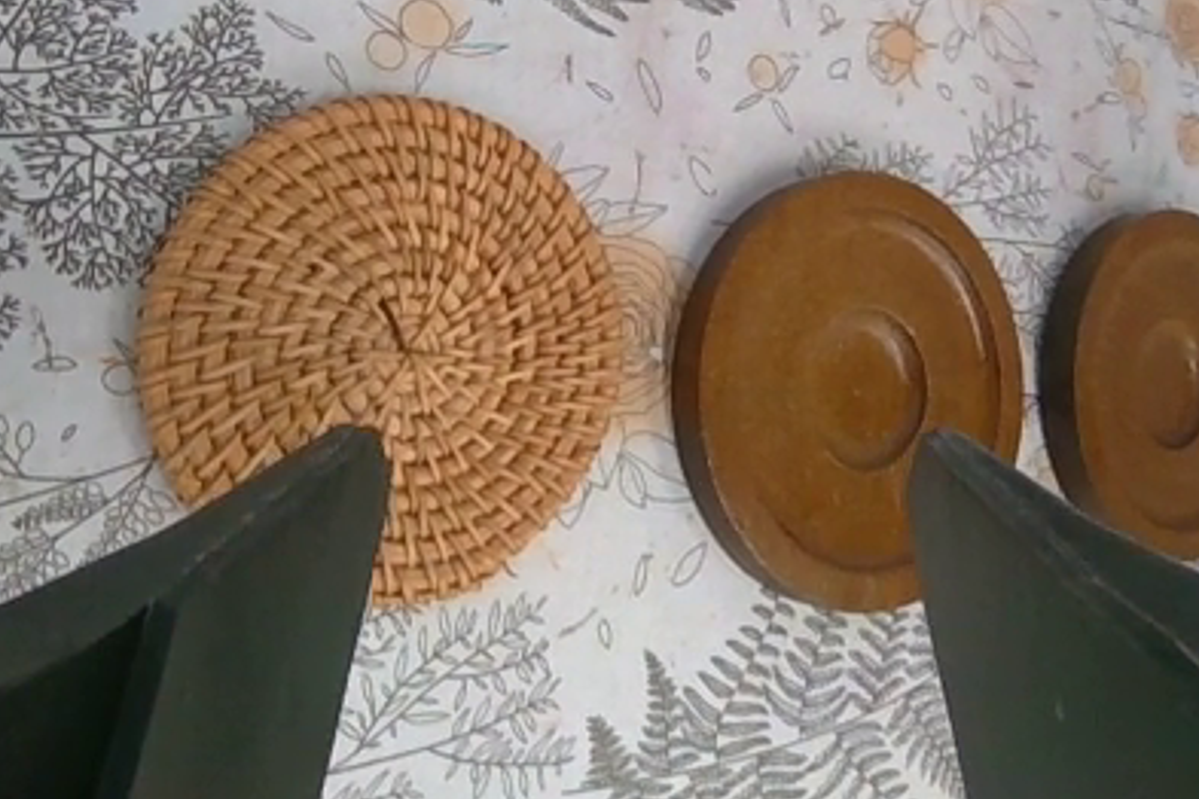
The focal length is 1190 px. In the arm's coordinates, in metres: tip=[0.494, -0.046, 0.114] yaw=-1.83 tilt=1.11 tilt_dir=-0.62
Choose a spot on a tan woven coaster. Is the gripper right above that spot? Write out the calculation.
Tan woven coaster: pixel (392, 269)
Where the gripper would land: (353, 447)
Offset right in the image ≈ 0.004 m
Offset up in the image ≈ 0.034 m
Image right, in the arm's axes = (cos(yaw), sin(yaw)) = (cos(-1.83), sin(-1.83)) = (-0.256, -0.967)
Image up, in the arm's axes = (-sin(yaw), cos(yaw)) = (0.967, -0.256)
Move = offset right * image right + offset up * image up = 0.004 * (-0.256, -0.967) + 0.034 * (0.967, -0.256) = (0.032, -0.013) m
Target = tip + move = (0.494, -0.046) + (0.032, -0.013) = (0.526, -0.059) m
Length of the move = sqrt(0.032^2 + (-0.013)^2) = 0.035 m
Lined up (within 0.02 m)? 0.035 >= 0.02, so no
